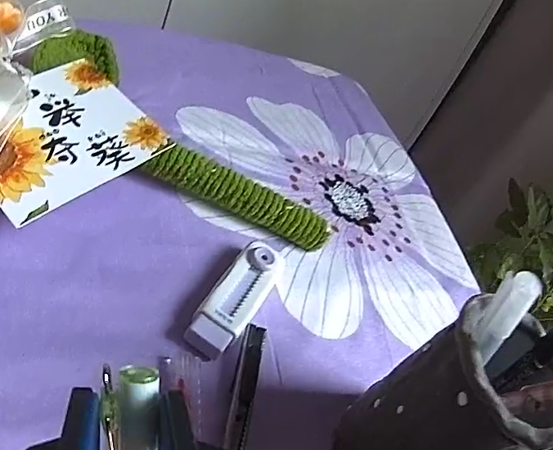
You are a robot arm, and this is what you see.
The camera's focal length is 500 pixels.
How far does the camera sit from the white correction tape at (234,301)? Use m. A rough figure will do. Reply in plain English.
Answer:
The depth of the white correction tape at (234,301) is 0.25 m.
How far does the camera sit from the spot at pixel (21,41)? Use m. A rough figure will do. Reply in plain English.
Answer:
The depth of the spot at pixel (21,41) is 0.27 m.
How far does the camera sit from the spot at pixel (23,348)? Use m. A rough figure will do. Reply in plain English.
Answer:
The depth of the spot at pixel (23,348) is 0.19 m.
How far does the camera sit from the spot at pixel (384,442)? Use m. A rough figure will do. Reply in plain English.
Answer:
The depth of the spot at pixel (384,442) is 0.20 m.
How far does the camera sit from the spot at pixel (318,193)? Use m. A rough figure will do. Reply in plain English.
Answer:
The depth of the spot at pixel (318,193) is 0.36 m.
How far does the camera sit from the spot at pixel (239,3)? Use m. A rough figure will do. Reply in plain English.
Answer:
The depth of the spot at pixel (239,3) is 0.66 m.
